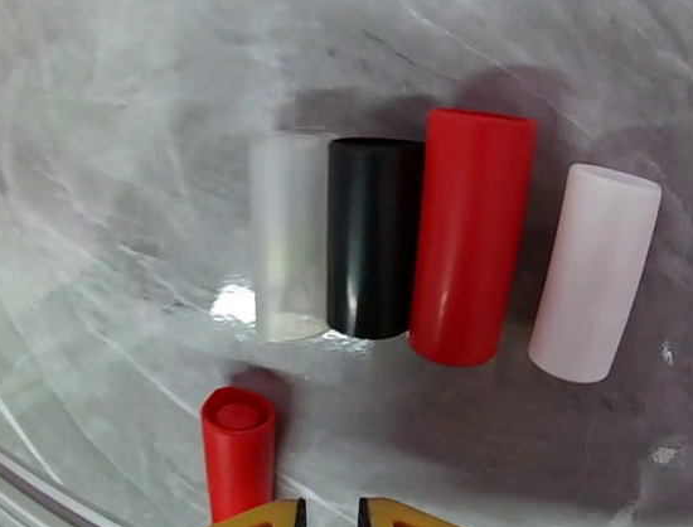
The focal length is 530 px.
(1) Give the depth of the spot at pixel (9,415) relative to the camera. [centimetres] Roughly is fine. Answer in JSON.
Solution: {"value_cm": 17}
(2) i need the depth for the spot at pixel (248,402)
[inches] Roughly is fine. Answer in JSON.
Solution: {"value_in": 5}
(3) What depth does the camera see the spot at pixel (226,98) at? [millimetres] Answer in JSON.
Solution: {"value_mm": 99}
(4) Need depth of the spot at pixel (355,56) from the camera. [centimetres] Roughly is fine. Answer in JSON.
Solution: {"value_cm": 9}
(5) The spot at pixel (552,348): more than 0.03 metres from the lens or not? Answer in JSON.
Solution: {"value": true}
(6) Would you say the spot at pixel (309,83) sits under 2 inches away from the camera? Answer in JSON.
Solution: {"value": false}
